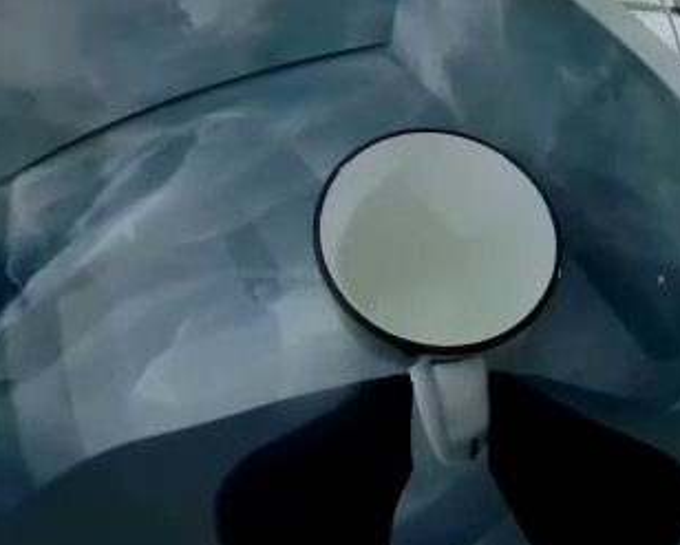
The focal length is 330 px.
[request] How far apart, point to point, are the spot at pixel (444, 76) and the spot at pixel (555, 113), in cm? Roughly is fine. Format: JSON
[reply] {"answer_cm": 10}
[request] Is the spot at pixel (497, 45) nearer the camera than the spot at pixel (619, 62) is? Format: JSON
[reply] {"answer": false}
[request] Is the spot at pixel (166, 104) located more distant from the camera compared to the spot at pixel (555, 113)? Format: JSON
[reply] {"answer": true}
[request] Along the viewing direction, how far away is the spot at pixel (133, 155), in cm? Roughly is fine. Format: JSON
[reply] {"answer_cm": 23}
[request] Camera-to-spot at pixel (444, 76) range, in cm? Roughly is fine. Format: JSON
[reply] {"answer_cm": 21}
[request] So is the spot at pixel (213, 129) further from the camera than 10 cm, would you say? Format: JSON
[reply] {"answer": true}
